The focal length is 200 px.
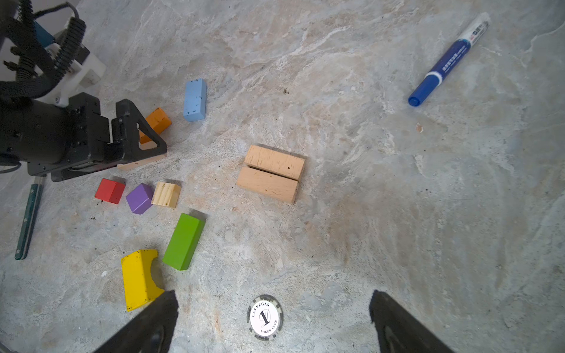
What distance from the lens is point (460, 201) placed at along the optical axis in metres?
0.206

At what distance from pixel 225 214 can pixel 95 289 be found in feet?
0.681

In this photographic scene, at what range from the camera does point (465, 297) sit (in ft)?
0.607

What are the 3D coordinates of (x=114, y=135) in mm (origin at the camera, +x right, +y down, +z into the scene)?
(-172, -56, 217)

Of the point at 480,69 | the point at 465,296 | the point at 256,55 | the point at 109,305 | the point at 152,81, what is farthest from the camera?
the point at 152,81

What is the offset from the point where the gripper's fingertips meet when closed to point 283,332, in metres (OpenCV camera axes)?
(0.013, 0.090, 0.115)

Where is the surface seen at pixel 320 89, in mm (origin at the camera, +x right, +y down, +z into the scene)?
(68, -131, 278)

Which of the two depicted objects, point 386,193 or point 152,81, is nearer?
point 386,193

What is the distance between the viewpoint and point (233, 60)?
32.8 cm

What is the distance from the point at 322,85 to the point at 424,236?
21.4 centimetres

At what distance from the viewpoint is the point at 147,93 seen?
35.3 centimetres

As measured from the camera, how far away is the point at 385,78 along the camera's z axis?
26.0 cm

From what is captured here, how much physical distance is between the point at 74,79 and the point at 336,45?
335 millimetres

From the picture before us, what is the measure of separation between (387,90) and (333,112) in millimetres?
72

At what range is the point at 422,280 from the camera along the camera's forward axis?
7.69 inches

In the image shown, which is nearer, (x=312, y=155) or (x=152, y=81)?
(x=312, y=155)

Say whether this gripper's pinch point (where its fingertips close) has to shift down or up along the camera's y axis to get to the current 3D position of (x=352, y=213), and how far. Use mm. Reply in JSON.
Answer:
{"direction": "up", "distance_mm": 25}

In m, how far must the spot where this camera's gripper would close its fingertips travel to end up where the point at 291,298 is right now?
0.138

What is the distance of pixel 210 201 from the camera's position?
10.60 inches

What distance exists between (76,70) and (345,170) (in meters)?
0.328

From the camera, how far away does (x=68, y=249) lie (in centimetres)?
30.2

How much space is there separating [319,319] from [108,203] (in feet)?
1.102

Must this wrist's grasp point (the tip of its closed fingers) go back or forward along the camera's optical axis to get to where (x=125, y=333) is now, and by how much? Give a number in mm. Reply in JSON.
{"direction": "back", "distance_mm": 26}

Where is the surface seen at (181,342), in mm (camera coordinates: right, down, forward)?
(-104, 165, 230)

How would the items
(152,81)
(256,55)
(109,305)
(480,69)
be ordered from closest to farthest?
(480,69), (109,305), (256,55), (152,81)

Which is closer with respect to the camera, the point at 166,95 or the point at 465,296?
the point at 465,296

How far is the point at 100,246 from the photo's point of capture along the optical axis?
0.290m
